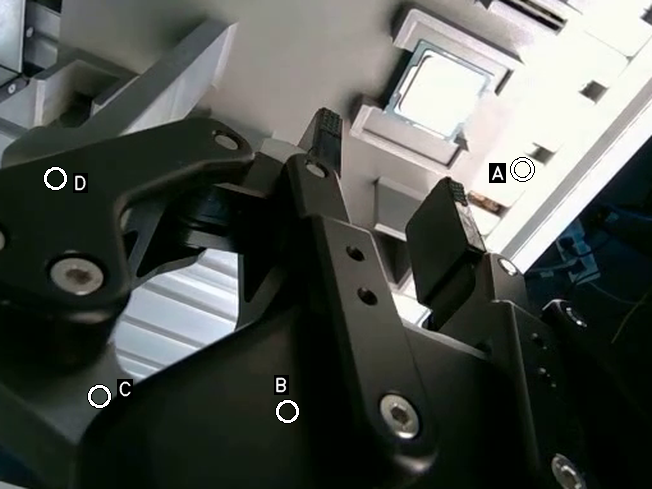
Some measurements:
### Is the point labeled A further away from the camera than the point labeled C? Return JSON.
{"answer": true}

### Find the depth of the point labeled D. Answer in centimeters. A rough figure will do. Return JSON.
{"answer_cm": 8}

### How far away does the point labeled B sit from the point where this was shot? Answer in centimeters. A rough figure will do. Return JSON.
{"answer_cm": 7}

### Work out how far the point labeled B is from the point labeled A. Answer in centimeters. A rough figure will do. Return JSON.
{"answer_cm": 24}

